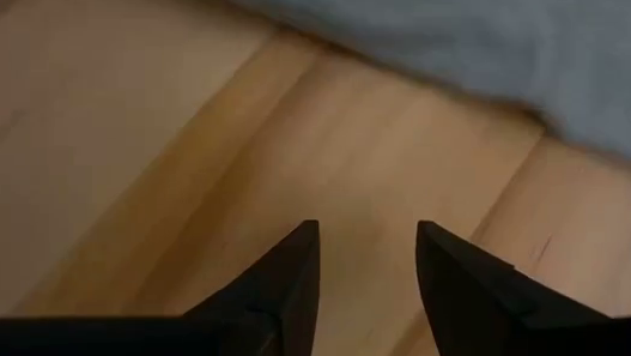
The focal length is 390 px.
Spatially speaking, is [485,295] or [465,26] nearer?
[485,295]

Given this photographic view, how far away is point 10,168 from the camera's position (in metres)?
0.091

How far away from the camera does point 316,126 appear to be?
0.367 ft

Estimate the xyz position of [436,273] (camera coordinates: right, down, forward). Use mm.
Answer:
(28, 22, 88)

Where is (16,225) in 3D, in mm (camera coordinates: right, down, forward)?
(-68, 11, 92)

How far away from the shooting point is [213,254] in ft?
0.347

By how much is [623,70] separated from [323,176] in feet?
0.450

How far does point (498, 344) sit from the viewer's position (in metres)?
0.062

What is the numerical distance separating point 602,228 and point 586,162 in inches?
1.18

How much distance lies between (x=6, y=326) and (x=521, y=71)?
5.89 inches

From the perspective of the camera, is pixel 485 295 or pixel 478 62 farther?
pixel 478 62

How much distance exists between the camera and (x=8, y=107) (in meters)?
0.090

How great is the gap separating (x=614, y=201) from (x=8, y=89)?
0.207 m

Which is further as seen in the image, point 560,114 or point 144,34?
point 560,114

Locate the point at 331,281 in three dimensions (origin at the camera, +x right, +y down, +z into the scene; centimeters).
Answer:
(0.5, 3.1, 11.7)

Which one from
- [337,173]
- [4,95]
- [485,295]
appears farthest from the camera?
[337,173]

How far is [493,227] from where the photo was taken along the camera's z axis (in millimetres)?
135

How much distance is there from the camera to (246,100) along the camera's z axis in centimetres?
10.5

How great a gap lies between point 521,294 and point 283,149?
6.9 cm

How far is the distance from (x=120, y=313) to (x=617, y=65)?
0.643 ft

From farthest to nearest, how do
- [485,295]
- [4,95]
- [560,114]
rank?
[560,114], [4,95], [485,295]

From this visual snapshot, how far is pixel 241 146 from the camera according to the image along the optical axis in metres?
0.106

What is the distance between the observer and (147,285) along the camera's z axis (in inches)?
3.99
